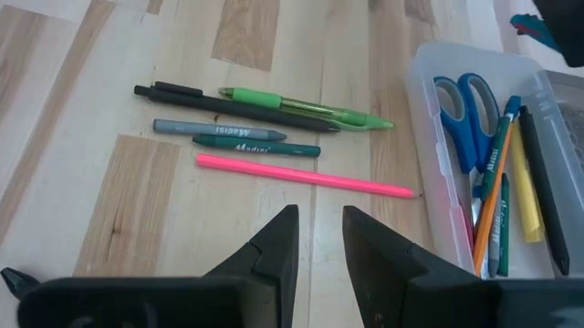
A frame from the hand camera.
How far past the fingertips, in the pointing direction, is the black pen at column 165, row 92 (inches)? 4
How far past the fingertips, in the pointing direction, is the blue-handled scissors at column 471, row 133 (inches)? 6
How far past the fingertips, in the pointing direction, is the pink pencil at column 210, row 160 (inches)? 3
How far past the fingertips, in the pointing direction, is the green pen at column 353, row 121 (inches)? 5
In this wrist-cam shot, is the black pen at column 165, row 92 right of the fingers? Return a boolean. False
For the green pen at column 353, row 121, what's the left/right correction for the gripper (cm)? right: 4
